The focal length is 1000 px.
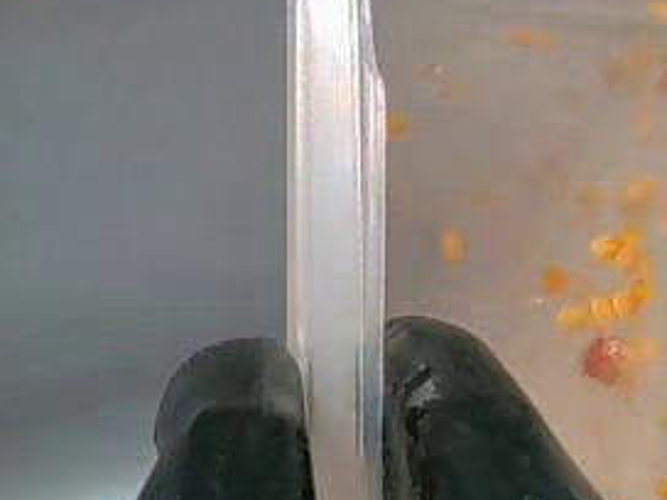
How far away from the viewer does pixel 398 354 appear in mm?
84

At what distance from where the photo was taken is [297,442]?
0.073 m

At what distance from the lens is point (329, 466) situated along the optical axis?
0.269ft

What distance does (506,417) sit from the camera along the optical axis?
0.075 meters

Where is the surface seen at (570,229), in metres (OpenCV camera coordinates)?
(0.033, -0.003, 0.142)

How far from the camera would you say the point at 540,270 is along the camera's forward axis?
5.41 inches

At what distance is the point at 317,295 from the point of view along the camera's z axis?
0.293ft

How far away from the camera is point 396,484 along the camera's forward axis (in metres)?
0.076

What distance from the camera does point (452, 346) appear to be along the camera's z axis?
0.083 m

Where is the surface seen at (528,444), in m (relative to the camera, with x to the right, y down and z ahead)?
(0.014, 0.014, 0.072)

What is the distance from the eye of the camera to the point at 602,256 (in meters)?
0.141
